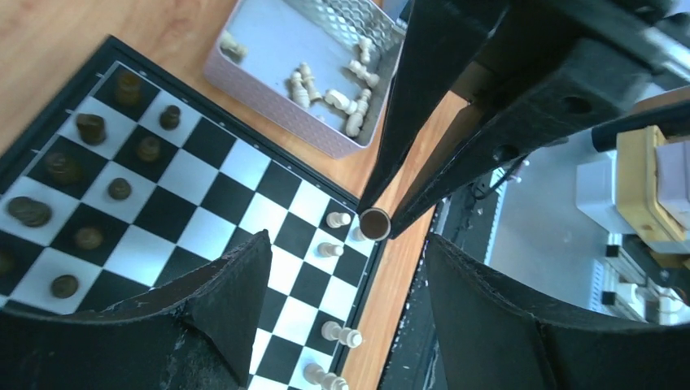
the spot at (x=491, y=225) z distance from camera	54.5 centimetres.
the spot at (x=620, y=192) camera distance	66.8 centimetres.
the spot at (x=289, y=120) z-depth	34.8 centimetres.
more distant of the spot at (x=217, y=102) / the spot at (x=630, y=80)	The spot at (x=217, y=102).
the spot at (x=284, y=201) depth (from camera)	33.6 centimetres.
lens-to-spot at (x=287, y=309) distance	32.4 centimetres.
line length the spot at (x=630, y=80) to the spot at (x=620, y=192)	73.3 centimetres.
